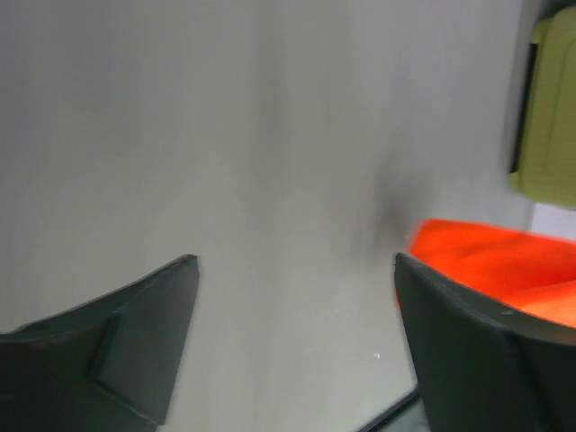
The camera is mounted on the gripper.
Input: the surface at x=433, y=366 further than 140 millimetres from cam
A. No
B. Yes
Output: A
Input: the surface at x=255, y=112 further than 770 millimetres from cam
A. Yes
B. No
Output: B
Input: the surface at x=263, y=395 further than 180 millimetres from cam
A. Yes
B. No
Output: A
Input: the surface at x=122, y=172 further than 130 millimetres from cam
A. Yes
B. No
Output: A
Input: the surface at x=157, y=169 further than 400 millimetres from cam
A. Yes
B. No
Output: B
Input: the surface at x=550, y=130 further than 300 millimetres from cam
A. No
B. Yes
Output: B
